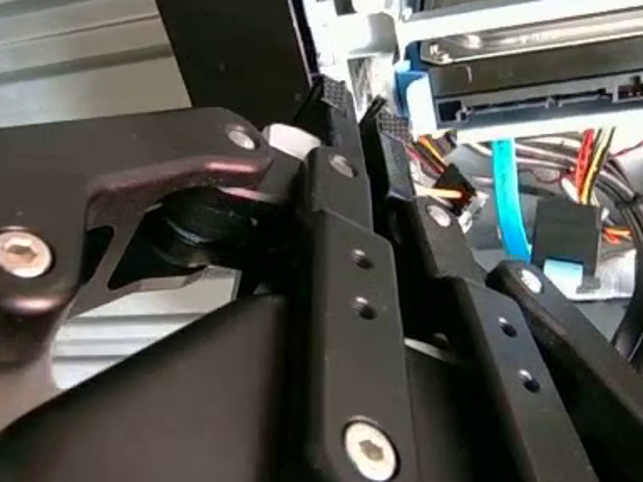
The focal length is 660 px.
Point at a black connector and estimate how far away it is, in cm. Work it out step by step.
Location: (566, 225)
Edge pixels: (534, 231), (597, 240)
Size in the image = √((597 − 534)² + (240 − 231)²) = 64 px
Actual size ≈ 1.3 cm
Depth = focal length × actual size / size in the image = 660 × 1.3 / 64 = 13.4 cm
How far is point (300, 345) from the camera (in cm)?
7.6
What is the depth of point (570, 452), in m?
0.075
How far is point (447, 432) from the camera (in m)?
0.079
